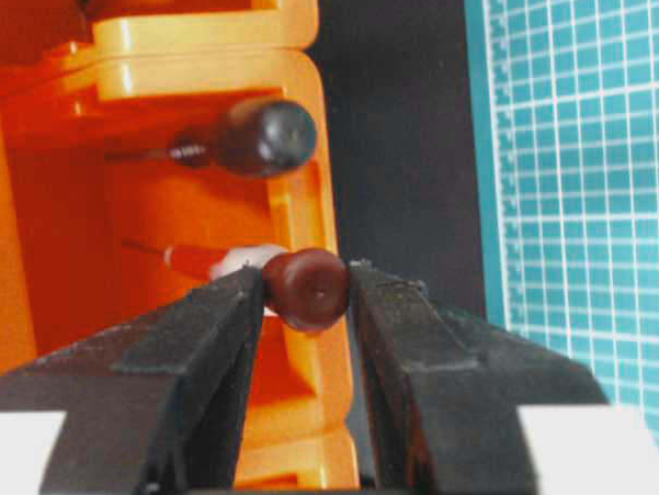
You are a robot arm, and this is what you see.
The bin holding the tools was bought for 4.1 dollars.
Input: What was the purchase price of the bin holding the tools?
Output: 4.1 dollars
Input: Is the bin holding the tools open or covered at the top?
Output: Open
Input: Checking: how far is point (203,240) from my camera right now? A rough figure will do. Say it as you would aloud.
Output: Twenty-seven centimetres
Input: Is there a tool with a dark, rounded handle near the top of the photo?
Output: Yes, a tool with a dark, rounded handle is there.
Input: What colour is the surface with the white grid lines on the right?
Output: The gridded surface is teal.
